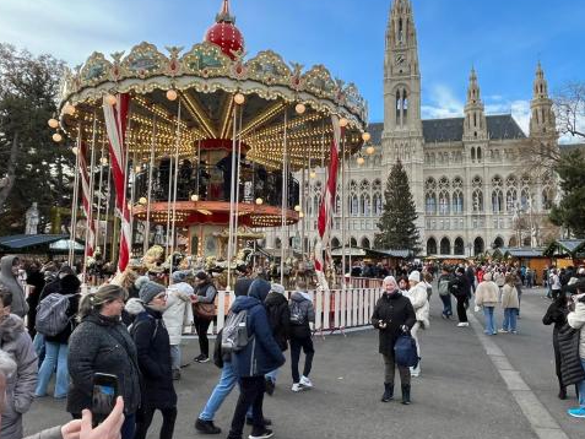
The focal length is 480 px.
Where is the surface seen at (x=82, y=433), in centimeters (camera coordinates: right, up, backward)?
(-70, -72, -167)

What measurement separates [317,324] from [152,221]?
32.8 ft

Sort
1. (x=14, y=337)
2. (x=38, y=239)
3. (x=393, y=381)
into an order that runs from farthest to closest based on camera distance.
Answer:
(x=38, y=239), (x=393, y=381), (x=14, y=337)

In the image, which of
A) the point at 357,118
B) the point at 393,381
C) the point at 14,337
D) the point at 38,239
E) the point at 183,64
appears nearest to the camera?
the point at 14,337

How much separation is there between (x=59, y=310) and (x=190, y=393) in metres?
1.94

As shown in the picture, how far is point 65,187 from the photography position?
1381 inches

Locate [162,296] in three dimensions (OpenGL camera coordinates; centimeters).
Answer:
(-108, -63, -408)

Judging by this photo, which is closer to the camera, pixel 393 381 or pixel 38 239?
pixel 393 381

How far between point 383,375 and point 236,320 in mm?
3644

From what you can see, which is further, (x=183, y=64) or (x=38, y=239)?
(x=38, y=239)

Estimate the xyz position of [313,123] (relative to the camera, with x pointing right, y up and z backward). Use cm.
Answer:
(69, 317, -1577)

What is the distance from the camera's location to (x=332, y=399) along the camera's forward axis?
6220 mm

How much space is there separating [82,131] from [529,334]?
14.8 metres

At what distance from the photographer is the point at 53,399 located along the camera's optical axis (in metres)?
6.22

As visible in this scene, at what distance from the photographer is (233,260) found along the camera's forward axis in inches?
553

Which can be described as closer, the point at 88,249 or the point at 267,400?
the point at 267,400

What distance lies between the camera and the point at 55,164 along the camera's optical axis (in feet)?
112

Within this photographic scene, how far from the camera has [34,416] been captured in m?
5.52

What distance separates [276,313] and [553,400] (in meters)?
3.83

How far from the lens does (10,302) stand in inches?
149

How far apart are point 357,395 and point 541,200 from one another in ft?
267

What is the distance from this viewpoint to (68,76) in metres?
13.0

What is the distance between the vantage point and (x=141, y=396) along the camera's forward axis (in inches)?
152
